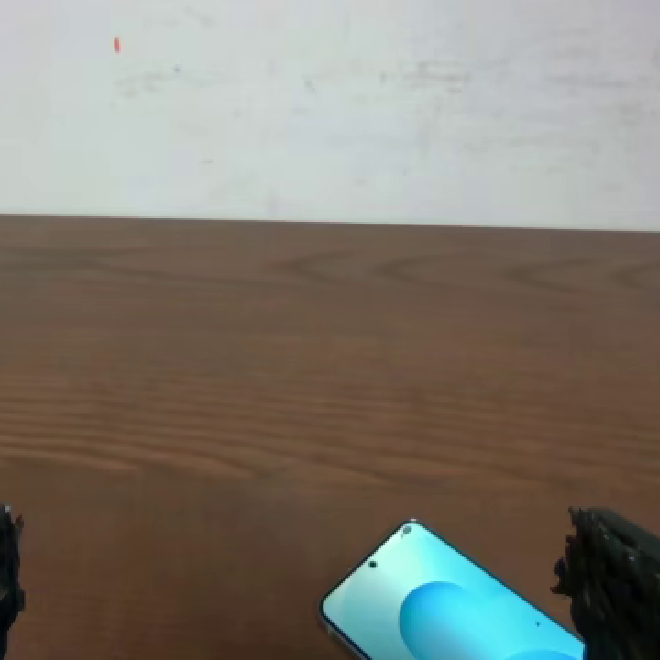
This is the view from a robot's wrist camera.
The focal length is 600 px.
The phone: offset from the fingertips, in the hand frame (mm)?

Right by 55 millimetres, then down by 142 millimetres, then forward by 104 millimetres.

